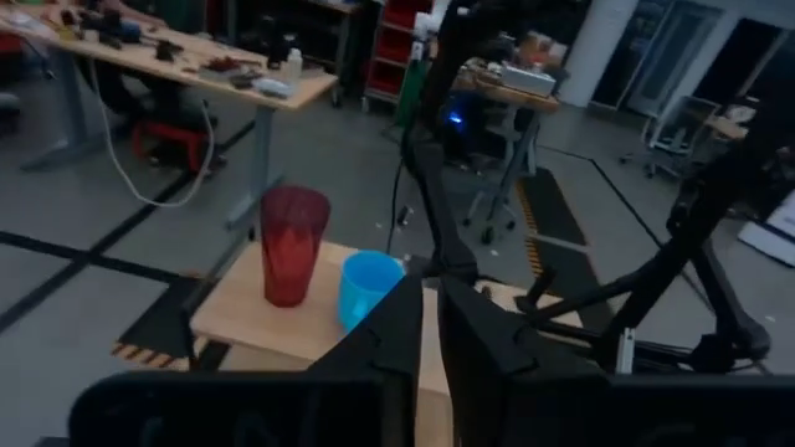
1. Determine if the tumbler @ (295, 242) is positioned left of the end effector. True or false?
true
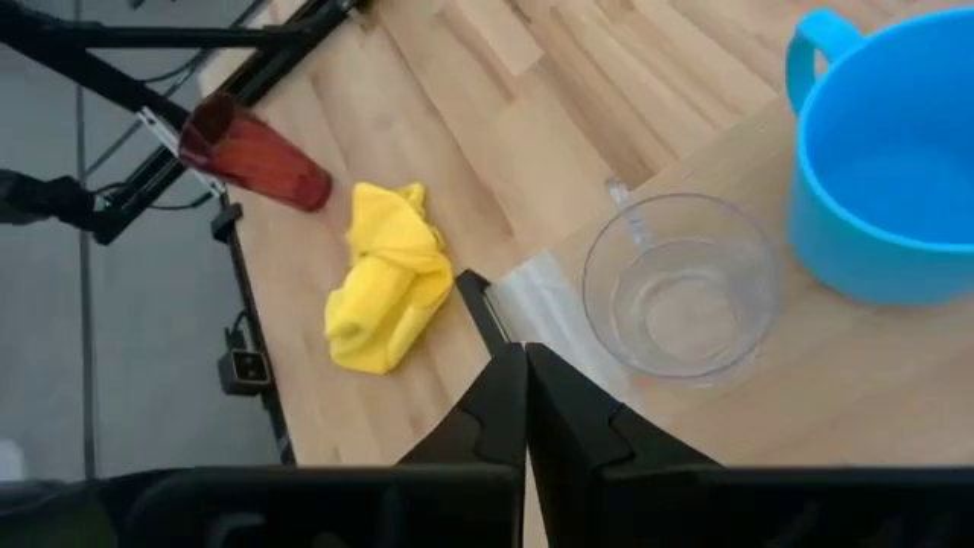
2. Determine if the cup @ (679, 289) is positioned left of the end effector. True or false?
false
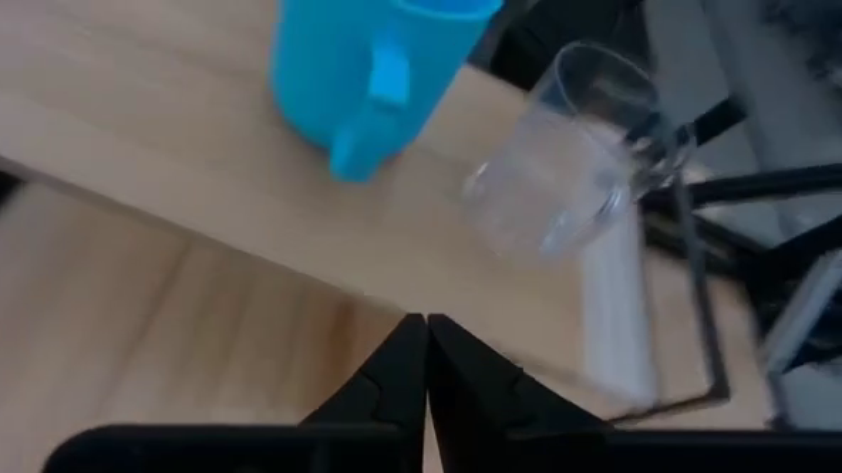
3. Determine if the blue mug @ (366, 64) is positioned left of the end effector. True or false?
true
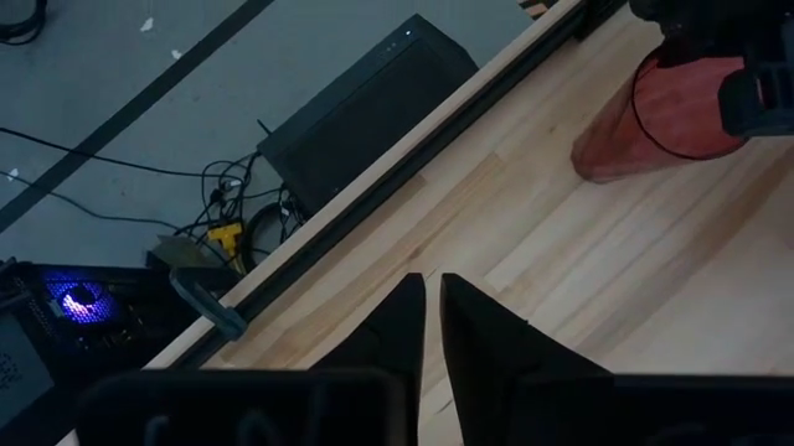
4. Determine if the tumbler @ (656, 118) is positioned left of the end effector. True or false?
false
